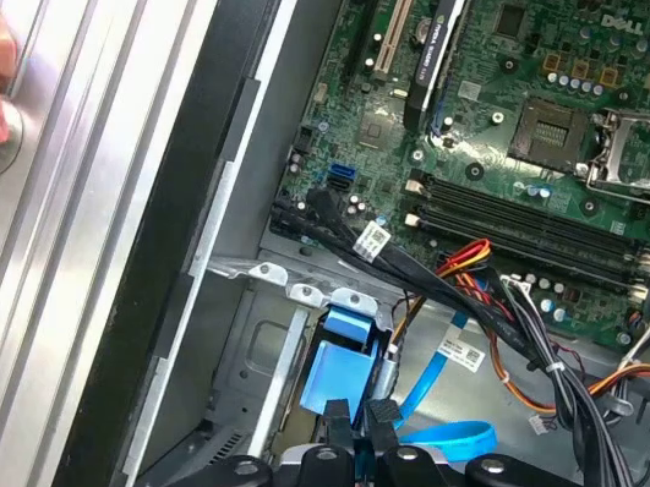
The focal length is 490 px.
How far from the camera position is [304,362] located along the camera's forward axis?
0.620 feet

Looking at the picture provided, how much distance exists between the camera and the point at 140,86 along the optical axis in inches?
14.57

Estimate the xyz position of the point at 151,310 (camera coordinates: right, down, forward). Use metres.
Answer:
(-0.062, 0.024, 0.174)

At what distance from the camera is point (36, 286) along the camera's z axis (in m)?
0.373

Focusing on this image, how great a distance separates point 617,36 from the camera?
0.305 m

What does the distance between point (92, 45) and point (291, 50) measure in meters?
0.212

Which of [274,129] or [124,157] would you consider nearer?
[274,129]

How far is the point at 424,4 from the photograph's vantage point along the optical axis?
0.323 m

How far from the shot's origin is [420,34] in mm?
321

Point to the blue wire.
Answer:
[448, 437]

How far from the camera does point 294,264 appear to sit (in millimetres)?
342

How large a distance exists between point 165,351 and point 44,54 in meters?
0.322

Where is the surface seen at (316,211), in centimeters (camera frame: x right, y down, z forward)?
(-0.5, -1.9, 28.4)

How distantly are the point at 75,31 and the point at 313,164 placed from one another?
0.226 m

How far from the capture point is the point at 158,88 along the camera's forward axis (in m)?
0.369

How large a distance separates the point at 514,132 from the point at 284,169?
155 millimetres

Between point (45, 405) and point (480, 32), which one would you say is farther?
point (45, 405)

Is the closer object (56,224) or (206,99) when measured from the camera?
(206,99)
